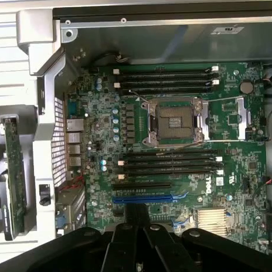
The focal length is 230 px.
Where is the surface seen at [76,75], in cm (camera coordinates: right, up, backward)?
(-7.7, 7.8, -29.6)

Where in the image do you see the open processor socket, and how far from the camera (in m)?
[176,121], 0.362 m

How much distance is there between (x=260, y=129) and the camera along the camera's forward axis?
0.372m

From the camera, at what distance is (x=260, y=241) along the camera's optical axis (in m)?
0.373

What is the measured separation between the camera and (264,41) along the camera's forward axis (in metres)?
0.292

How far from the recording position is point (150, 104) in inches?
14.07

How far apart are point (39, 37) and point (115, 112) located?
0.166 metres

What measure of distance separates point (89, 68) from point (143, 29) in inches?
5.86

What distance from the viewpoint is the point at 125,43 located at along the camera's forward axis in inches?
10.70

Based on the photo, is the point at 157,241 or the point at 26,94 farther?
the point at 26,94

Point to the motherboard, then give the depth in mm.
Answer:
(224,190), 370 mm

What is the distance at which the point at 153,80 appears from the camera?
1.182 feet

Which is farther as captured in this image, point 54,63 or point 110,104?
point 110,104

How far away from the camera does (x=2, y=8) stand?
365 mm

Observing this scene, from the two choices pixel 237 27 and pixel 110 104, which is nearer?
pixel 237 27

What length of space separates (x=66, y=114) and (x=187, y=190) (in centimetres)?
21.9

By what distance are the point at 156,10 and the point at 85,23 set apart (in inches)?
2.60

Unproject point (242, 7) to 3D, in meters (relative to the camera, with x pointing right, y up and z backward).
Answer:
(0.102, 0.123, -0.230)

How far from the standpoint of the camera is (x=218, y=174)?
36.8 cm
